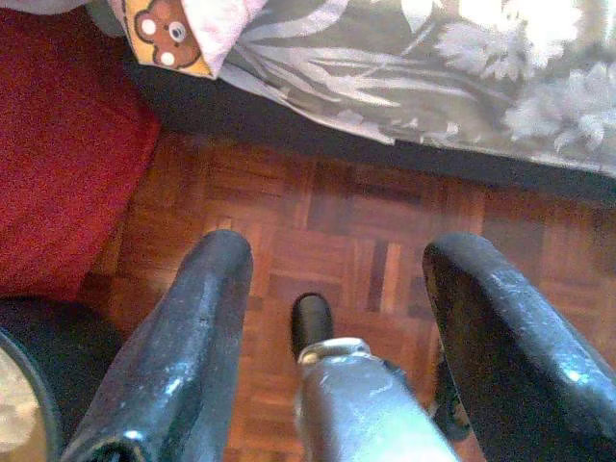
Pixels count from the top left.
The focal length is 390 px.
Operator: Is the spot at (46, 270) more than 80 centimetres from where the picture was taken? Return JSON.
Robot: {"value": false}
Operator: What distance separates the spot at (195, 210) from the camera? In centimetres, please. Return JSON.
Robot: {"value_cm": 66.8}
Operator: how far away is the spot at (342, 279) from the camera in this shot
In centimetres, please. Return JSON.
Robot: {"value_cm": 69.1}
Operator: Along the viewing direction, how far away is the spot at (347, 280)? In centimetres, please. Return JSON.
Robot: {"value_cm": 69.1}
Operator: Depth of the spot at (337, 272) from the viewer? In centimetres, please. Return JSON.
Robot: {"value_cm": 69.1}
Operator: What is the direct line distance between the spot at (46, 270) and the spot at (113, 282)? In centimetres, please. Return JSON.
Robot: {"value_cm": 15.8}
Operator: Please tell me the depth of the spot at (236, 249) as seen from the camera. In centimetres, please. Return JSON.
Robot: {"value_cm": 9.1}
